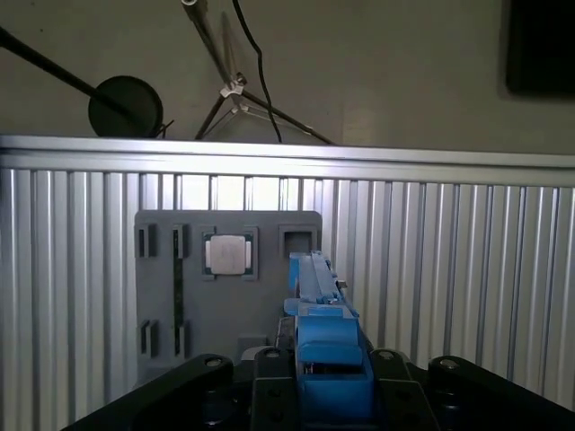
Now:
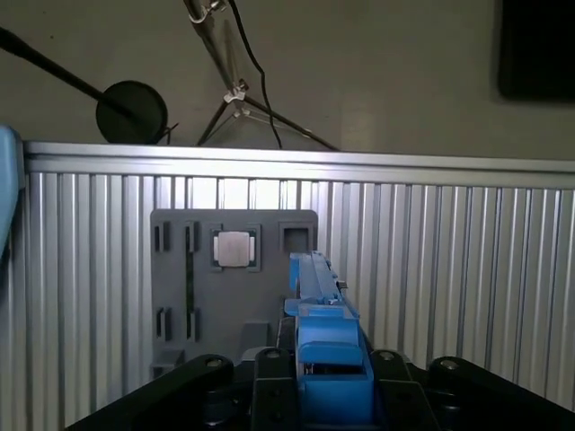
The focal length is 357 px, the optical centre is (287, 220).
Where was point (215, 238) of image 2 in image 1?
[207, 242]
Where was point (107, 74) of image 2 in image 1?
[99, 70]
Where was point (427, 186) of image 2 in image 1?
[442, 184]
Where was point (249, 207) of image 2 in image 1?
[245, 208]
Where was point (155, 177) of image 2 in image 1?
[141, 174]
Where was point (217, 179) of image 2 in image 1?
[210, 176]
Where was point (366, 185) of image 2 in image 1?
[374, 183]
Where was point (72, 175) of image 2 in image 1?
[47, 172]
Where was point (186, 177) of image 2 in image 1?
[175, 174]
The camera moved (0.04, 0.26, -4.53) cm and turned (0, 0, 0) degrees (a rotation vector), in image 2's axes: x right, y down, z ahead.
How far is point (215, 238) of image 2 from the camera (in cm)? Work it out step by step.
In image 1: (207, 242)
Lens distortion: small
Without the rotation = (207, 242) rotated by (0, 0, 0) degrees = (207, 242)
Disparity in x = 207 - 215 = -8 px, too small to triangulate
Depth ≈ 43.1 cm
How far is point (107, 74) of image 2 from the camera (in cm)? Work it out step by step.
In image 1: (99, 70)
Lens distortion: small
Without the rotation = (99, 70) rotated by (0, 0, 0) degrees = (99, 70)
Disparity in x = 99 - 107 = -8 px, too small to triangulate
Depth ≈ 122.0 cm
